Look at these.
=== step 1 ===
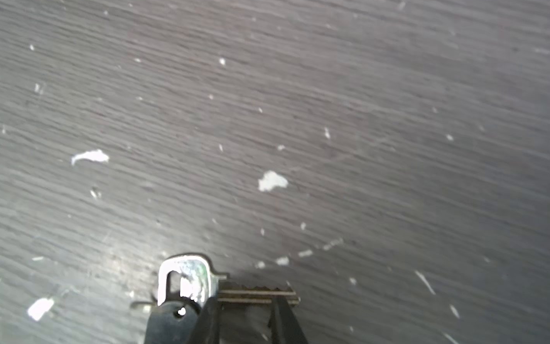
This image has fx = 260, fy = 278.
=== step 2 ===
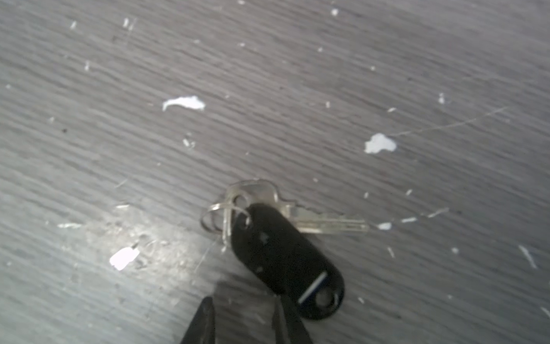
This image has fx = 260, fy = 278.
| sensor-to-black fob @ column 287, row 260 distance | 3.6 in |
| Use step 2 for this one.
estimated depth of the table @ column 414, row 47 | 4.0 in |
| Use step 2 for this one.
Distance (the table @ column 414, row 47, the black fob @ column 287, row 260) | 3.4 in |
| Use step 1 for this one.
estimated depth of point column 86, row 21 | 4.0 in |
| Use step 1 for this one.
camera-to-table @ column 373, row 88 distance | 4.1 in |
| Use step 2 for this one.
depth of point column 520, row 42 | 4.1 in |
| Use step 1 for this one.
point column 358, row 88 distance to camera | 4.1 in |
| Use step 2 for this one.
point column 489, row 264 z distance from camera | 4.1 in |
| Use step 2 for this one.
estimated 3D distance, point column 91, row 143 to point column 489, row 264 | 6.1 in |
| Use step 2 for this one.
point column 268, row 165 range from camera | 3.9 in |
